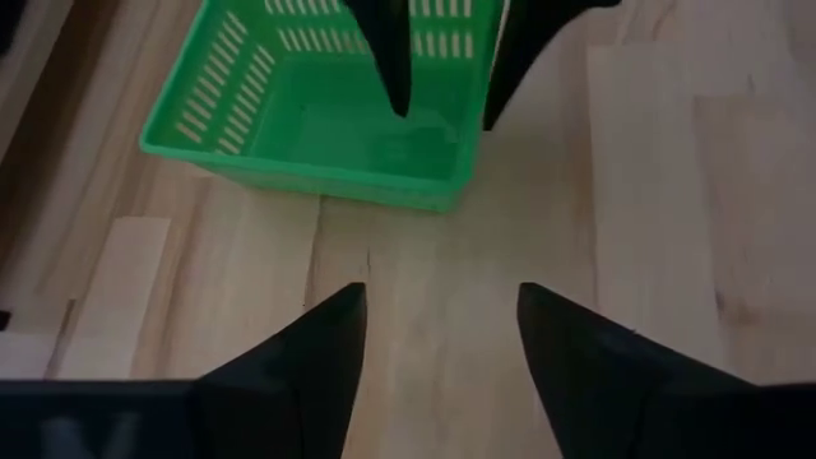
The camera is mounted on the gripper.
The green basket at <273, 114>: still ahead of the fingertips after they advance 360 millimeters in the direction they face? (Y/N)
N
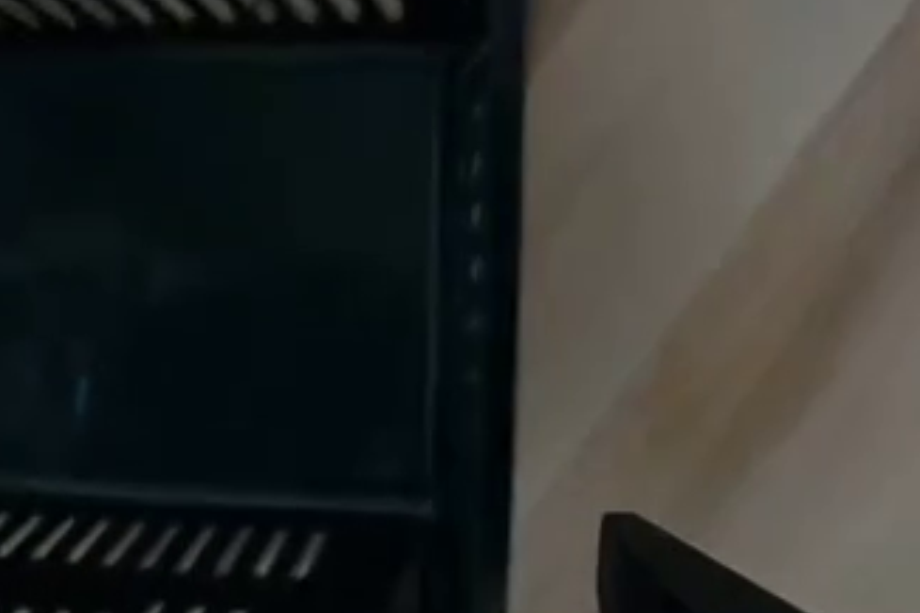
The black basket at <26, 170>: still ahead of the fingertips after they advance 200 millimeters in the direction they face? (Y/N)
N
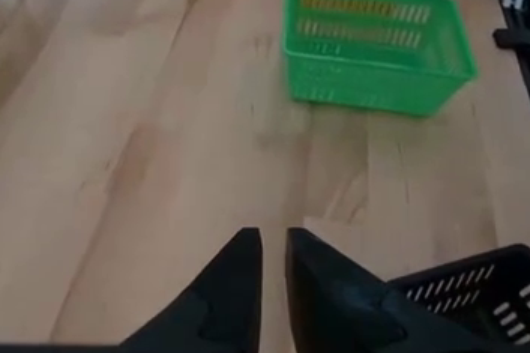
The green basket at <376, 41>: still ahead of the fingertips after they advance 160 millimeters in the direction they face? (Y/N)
Y
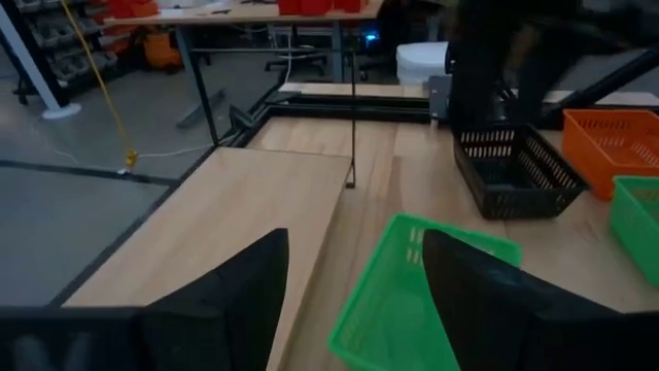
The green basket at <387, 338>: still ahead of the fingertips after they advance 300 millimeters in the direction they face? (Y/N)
N
